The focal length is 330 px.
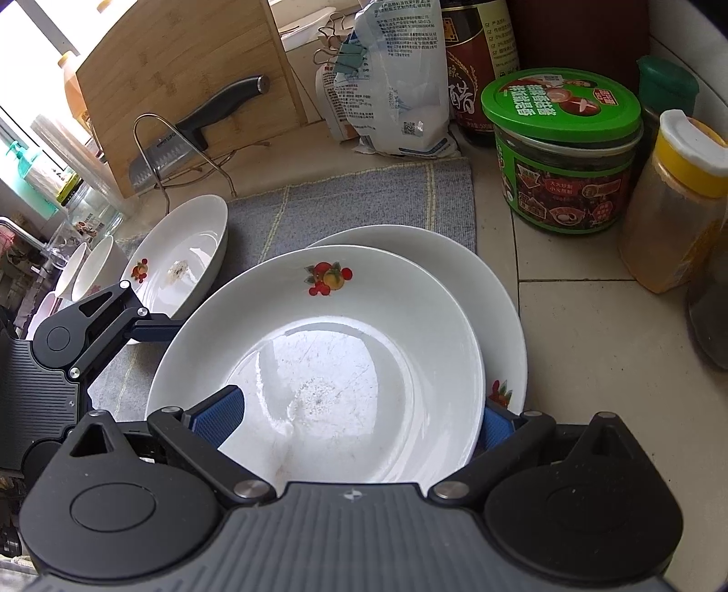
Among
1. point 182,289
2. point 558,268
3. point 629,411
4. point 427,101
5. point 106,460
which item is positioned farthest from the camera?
point 182,289

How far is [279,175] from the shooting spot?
0.347 meters

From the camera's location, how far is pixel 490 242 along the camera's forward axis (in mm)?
205

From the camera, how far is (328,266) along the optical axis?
172mm

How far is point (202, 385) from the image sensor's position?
0.557 feet

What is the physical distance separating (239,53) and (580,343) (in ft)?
1.191

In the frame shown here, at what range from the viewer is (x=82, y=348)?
0.504ft

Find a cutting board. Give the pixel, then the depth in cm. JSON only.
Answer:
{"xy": [181, 77], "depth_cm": 27.0}

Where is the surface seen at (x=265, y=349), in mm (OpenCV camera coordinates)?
(-48, 21, 181)

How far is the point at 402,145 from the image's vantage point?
254 mm

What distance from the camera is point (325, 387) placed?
0.537 ft

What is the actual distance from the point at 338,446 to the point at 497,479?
97 mm

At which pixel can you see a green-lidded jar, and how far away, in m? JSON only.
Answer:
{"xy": [564, 150], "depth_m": 0.129}

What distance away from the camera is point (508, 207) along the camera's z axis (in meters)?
0.212

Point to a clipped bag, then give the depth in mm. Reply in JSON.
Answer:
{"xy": [396, 73], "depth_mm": 206}

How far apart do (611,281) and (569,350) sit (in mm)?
55

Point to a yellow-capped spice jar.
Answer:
(678, 200)

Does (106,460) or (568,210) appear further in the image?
(568,210)

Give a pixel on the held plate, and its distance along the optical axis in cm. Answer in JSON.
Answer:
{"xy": [328, 364], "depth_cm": 16.8}

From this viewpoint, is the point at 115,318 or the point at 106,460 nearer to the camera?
the point at 106,460

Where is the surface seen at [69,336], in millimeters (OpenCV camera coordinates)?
(-174, 15, 153)

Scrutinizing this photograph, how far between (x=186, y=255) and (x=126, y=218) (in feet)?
1.159
